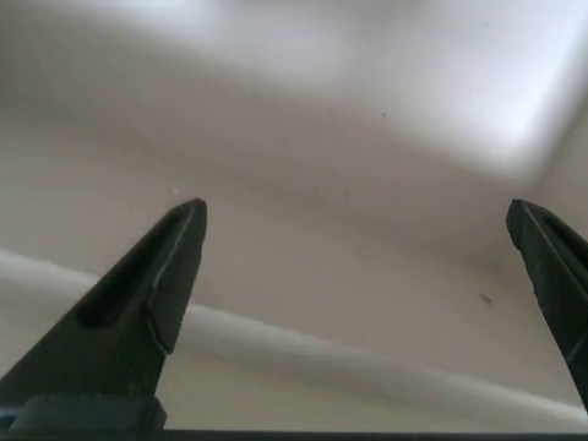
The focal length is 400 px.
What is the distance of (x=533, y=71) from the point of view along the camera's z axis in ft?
0.77

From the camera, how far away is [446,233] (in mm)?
278

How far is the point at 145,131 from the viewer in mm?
253

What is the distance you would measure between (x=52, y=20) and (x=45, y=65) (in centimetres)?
2.5

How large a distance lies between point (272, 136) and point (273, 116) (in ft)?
0.04

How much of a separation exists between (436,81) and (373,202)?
8.7 centimetres

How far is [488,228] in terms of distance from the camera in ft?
0.90

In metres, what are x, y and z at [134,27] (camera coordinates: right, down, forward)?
(-0.087, -0.107, 0.228)

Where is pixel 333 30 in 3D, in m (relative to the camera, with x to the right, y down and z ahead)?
(0.024, -0.112, 0.232)

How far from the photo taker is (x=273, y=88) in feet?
0.80

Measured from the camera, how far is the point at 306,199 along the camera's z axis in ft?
0.88

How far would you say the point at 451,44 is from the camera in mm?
233

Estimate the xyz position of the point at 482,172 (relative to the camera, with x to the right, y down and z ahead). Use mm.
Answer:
(128, -33, 261)

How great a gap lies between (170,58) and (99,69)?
4.1cm

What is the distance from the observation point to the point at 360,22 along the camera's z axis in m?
0.23

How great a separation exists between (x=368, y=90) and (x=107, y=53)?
152mm

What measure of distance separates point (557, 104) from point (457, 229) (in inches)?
4.02

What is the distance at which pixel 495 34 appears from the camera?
230 mm
